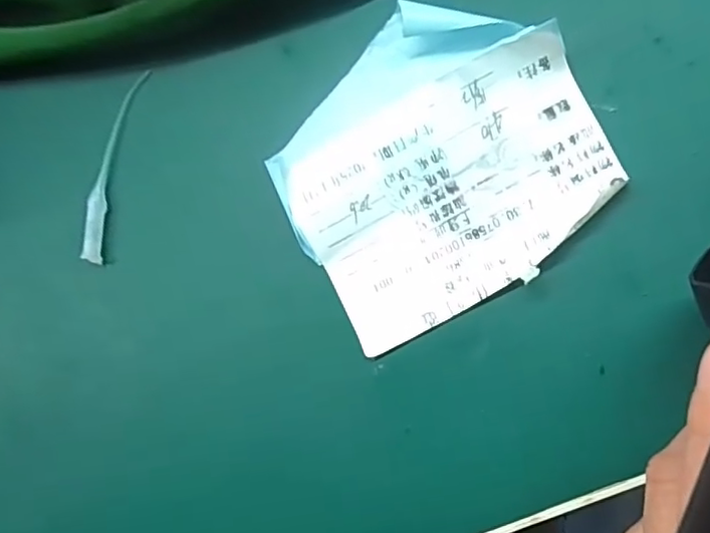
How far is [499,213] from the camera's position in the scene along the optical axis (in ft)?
0.640

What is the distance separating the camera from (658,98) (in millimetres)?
183

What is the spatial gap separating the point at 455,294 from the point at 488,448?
0.050m

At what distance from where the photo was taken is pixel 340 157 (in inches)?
8.13

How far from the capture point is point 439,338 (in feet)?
0.641

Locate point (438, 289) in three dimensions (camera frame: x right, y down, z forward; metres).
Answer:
(0.028, 0.008, 0.197)

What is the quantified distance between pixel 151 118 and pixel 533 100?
136 millimetres

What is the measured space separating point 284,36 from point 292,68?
1.0 centimetres

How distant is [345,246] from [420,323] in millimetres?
36

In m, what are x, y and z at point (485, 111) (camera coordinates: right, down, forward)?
(0.043, -0.048, 0.198)

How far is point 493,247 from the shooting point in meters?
0.194

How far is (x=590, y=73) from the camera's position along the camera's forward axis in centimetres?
19.0

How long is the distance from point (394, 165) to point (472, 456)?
0.096m

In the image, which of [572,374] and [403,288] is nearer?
[572,374]

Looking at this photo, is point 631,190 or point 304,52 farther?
point 304,52

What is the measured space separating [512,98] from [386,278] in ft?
0.229

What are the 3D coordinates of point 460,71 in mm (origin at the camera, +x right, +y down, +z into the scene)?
(34, -59, 196)

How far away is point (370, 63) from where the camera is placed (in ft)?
0.702

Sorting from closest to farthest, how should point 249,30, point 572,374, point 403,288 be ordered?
point 572,374, point 403,288, point 249,30

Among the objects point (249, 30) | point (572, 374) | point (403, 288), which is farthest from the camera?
point (249, 30)

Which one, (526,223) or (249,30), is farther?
(249,30)

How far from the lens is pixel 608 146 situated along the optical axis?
0.186 metres

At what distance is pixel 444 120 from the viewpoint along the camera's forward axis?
199mm
